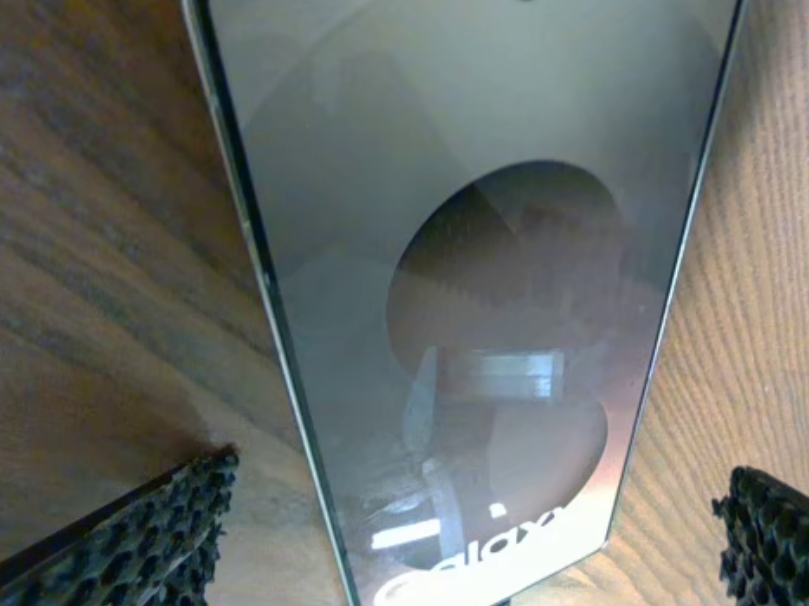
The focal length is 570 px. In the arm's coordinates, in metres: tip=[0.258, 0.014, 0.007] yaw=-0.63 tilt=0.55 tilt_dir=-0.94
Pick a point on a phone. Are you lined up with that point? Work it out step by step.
Phone: at (465, 125)
Where the gripper would land: (427, 432)
Offset right in the picture ~ 0.008 m
Offset up in the picture ~ 0.057 m
Picture right, in the arm's axes = (cos(yaw), sin(yaw)) = (cos(-0.63), sin(-0.63)) = (0.808, -0.589)
Picture up, in the arm's axes = (-sin(yaw), cos(yaw)) = (0.589, 0.808)
Move = offset right * picture right + offset up * picture up = 0.008 * (0.808, -0.589) + 0.057 * (0.589, 0.808) = (0.040, 0.041) m
Goal = tip + move = (0.258, 0.014) + (0.040, 0.041) = (0.298, 0.055) m
Length of the move = sqrt(0.040**2 + 0.041**2) = 0.057 m
Lined up (within 0.02 m)? 0.057 >= 0.02, so no
